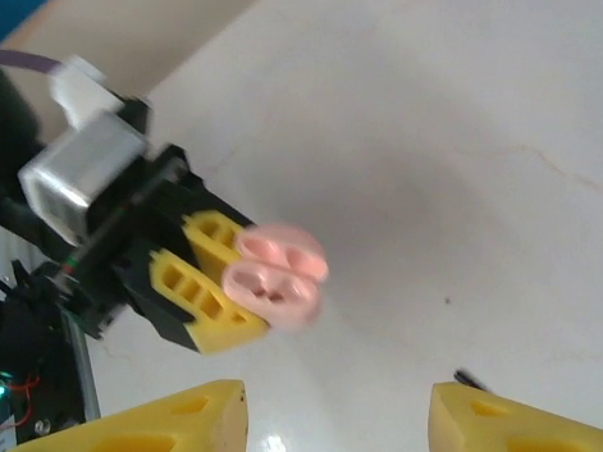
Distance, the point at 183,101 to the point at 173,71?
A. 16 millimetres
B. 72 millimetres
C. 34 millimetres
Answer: B. 72 millimetres
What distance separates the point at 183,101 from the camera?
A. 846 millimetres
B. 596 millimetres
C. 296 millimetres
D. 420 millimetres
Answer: B. 596 millimetres
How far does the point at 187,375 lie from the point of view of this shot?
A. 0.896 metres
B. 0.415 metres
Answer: B. 0.415 metres
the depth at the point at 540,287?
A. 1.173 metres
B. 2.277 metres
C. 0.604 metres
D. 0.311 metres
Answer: D. 0.311 metres
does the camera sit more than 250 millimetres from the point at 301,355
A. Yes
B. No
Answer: A. Yes
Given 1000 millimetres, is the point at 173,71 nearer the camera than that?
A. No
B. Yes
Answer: B. Yes
